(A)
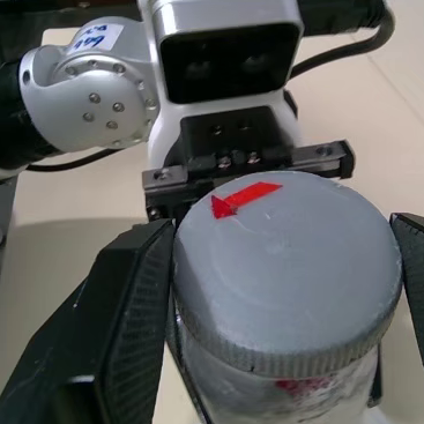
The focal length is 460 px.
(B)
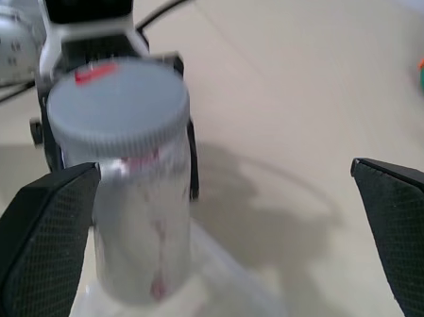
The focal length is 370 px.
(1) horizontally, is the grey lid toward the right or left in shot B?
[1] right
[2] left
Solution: 2
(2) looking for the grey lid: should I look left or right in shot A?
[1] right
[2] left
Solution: 1
